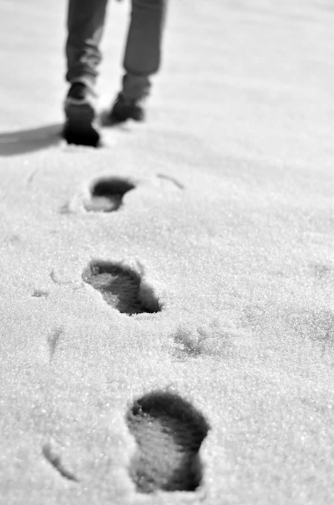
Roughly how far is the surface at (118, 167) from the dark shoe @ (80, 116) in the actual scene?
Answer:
Approximately 24 centimetres
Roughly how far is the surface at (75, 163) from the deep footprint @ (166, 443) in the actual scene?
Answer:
Approximately 105 centimetres
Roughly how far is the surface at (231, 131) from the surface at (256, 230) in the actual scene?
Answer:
Approximately 65 centimetres
